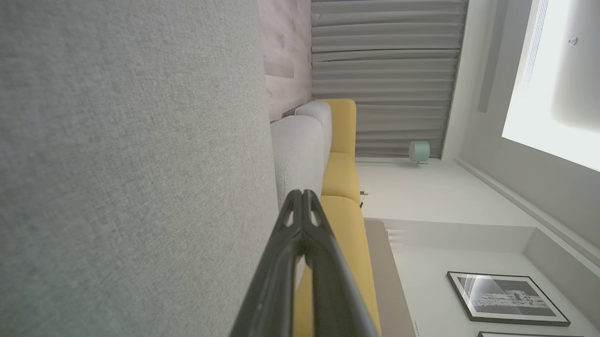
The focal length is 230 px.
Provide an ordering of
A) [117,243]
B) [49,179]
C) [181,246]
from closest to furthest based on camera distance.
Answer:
1. [49,179]
2. [117,243]
3. [181,246]

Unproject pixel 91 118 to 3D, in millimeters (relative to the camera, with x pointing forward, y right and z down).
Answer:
(126, -119, -35)

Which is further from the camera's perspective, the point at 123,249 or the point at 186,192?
the point at 186,192

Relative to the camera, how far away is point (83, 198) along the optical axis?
0.121m

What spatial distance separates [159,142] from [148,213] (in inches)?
2.23

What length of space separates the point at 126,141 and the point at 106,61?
1.97 inches

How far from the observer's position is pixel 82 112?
0.120m

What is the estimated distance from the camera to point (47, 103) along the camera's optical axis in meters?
0.102

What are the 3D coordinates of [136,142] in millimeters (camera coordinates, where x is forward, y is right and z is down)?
(159, -116, -26)

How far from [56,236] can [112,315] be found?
0.065 m

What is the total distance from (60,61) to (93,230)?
91 mm

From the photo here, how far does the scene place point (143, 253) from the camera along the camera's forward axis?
0.542 ft

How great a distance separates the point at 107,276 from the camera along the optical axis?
0.442ft

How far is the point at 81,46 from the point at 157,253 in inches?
5.78

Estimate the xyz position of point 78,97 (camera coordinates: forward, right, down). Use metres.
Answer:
(0.118, -0.120, -0.044)

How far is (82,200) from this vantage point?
0.121 m

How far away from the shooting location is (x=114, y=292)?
5.49 inches

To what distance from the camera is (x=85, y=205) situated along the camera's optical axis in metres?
0.122

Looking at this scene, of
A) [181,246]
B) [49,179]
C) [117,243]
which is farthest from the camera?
[181,246]

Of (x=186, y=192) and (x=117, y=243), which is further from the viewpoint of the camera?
(x=186, y=192)

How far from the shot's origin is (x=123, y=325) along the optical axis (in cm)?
14.6

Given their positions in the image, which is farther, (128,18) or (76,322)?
(128,18)

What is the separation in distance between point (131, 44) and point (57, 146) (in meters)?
0.092
